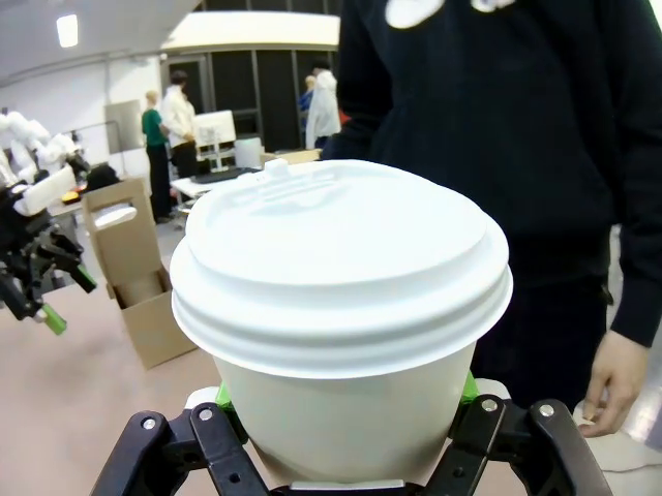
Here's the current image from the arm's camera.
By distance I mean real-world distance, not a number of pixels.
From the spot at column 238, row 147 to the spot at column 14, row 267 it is 4.633 m.
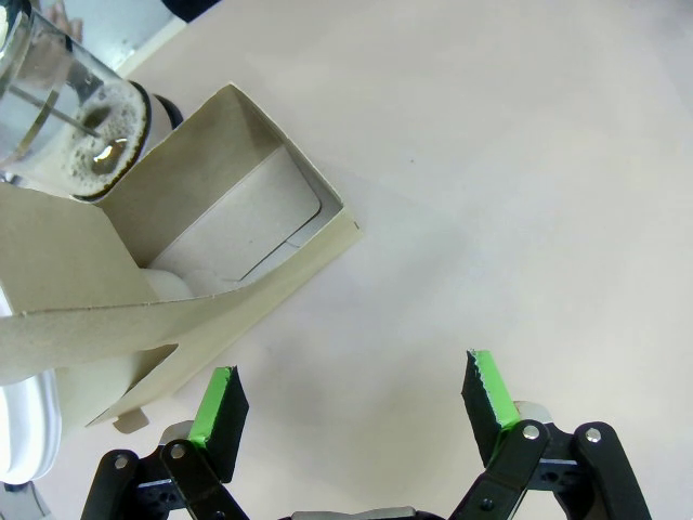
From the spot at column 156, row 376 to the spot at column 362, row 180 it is 0.171 m.
